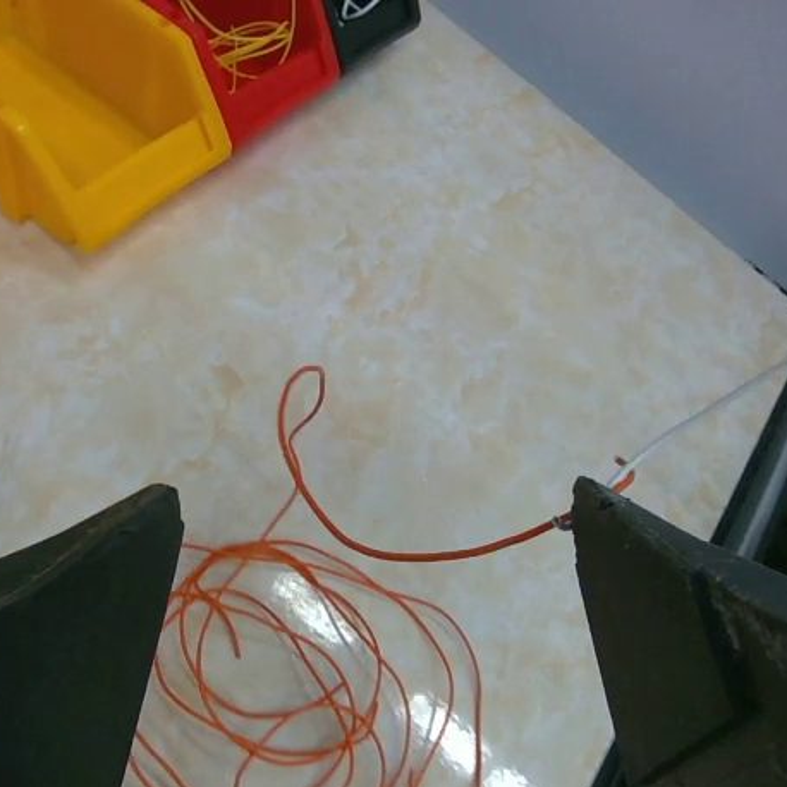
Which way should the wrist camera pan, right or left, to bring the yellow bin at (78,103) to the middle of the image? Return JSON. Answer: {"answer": "left"}
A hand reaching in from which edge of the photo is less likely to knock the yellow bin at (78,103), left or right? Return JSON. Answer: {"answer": "right"}
